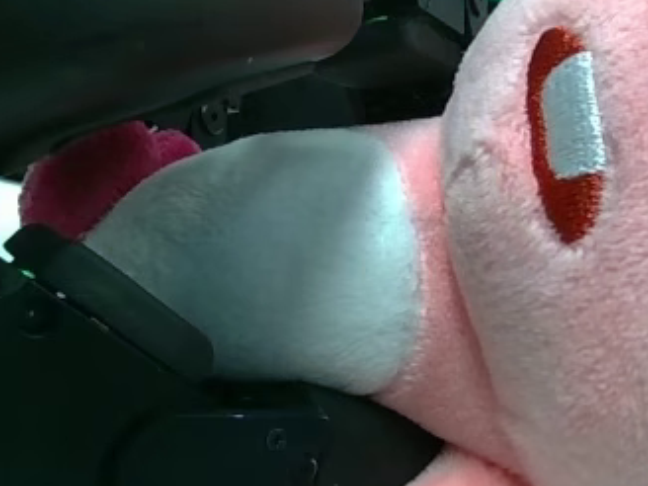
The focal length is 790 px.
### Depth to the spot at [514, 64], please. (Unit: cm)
approximately 9 centimeters

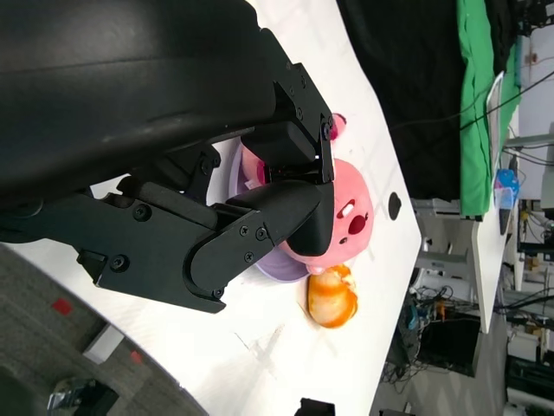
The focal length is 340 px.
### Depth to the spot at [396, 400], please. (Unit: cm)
approximately 253 centimeters

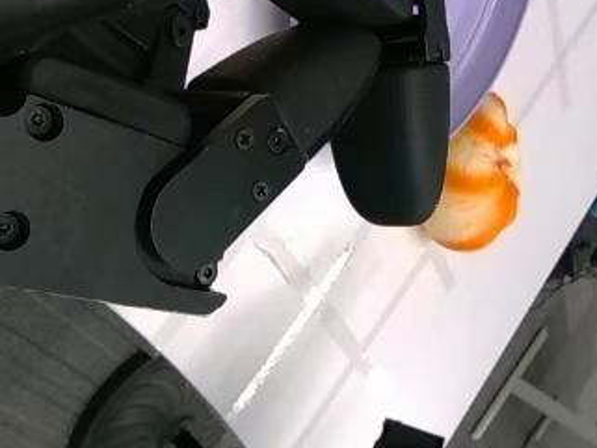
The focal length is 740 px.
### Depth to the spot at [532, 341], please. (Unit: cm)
approximately 305 centimeters

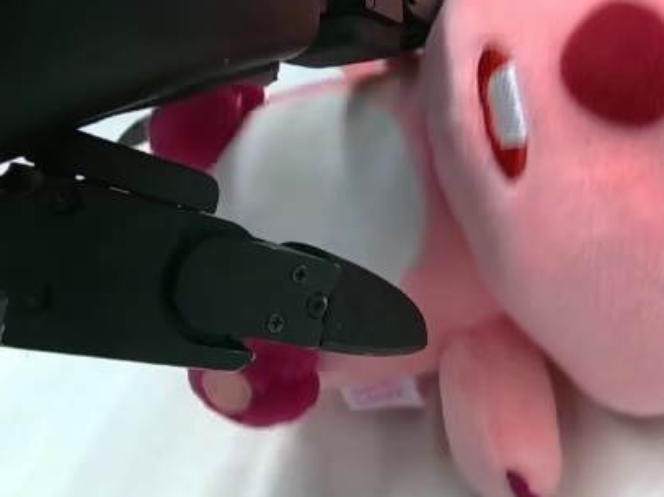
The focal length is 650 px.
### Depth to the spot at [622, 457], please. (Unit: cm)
approximately 16 centimeters

